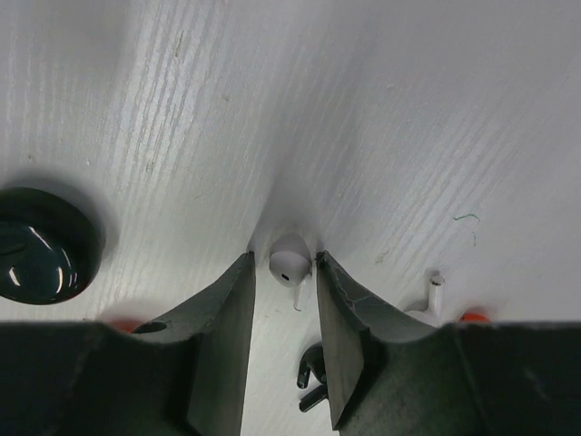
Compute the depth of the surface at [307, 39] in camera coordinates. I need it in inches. Roughly 4.3 in
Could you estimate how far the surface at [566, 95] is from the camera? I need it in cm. Roughly 11.9 cm
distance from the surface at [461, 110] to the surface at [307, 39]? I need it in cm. Roughly 5.8 cm
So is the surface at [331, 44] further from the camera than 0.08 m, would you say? Yes
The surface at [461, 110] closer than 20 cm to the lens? Yes
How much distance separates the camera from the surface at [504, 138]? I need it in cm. Roughly 12.6 cm
